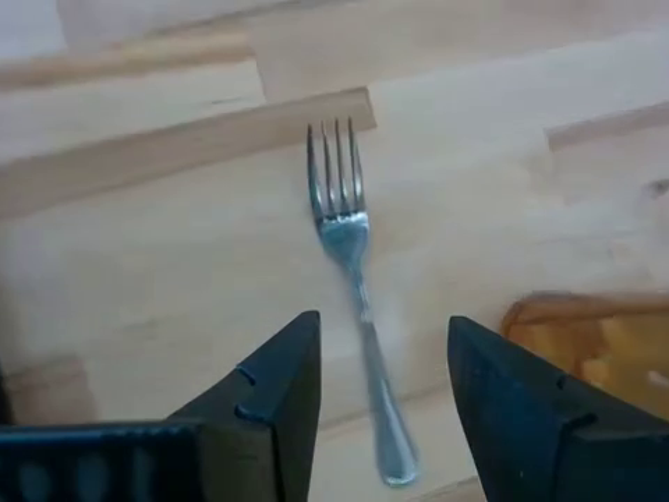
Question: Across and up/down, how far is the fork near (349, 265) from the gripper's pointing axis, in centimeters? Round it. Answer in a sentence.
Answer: The sideways and vertical offset from the gripper's axis to the fork near (349, 265) is 1cm to the left and 3cm down.

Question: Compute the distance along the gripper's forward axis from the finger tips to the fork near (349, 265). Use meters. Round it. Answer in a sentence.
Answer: The axial distance from the jaws to the fork near (349, 265) is 0.12m.

